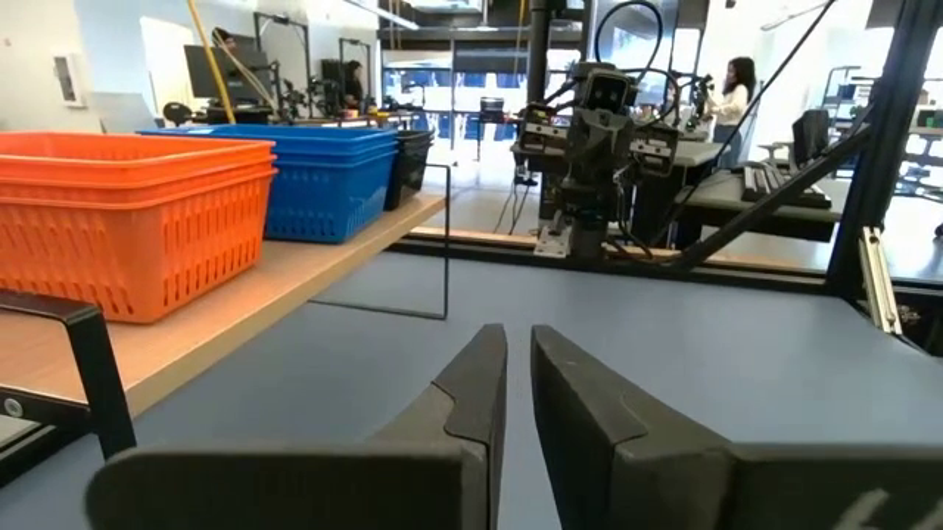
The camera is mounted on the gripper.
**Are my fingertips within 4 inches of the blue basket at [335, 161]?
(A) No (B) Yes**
A

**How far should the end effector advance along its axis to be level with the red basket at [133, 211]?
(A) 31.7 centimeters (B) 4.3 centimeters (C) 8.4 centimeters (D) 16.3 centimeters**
C

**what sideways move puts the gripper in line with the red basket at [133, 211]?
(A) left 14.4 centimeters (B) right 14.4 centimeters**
A

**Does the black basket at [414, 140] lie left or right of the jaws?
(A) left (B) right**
A

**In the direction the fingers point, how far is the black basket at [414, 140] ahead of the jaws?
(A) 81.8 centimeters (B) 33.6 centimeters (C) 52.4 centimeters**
B

